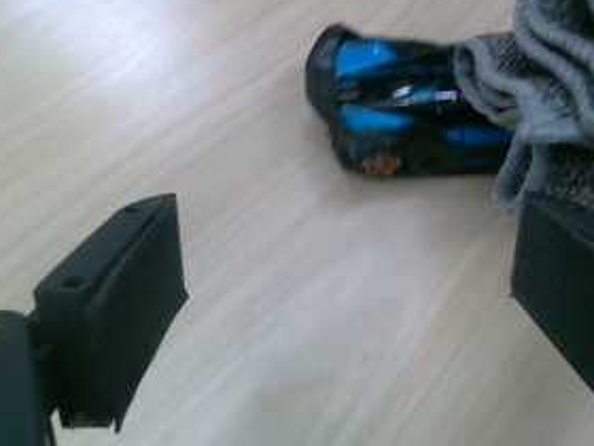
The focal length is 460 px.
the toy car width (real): 83 mm.
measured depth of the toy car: 188 mm.
